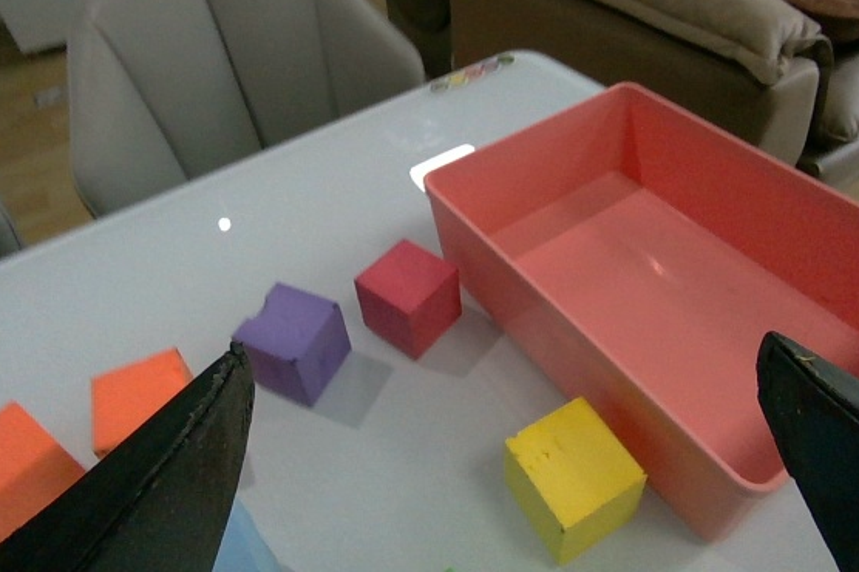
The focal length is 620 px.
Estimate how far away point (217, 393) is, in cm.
8.6
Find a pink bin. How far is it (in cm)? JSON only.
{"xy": [632, 240], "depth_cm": 58.4}
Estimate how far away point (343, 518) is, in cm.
41.0
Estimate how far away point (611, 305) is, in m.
0.527
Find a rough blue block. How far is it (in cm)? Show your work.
Location: (295, 340)
Edges: (263, 385), (322, 298)
Size in pixels = √((322 − 263)² + (385 − 298)²) = 105 px
Real size ≈ 8.1 cm
Distance = focal length × real size / size in pixels = 620 × 8.1 / 105 = 47.8 cm
